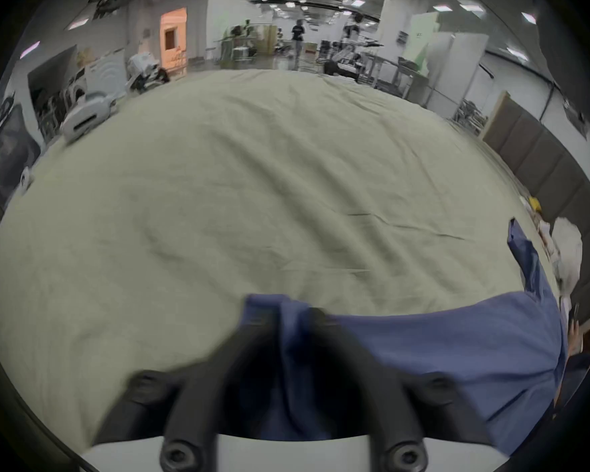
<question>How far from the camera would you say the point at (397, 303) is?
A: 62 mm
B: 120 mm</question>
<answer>B: 120 mm</answer>
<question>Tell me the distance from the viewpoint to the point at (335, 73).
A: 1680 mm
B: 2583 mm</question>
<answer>B: 2583 mm</answer>
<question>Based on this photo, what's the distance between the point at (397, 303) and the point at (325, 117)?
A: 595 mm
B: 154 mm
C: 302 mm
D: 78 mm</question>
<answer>C: 302 mm</answer>
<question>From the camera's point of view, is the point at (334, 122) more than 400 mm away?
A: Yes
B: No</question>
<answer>B: No</answer>
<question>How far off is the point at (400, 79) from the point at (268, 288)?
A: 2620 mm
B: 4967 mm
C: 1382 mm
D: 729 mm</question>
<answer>B: 4967 mm</answer>
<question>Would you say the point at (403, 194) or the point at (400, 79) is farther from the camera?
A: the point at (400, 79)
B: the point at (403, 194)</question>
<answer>A: the point at (400, 79)</answer>
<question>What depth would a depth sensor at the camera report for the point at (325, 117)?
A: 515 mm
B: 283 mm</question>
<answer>B: 283 mm</answer>
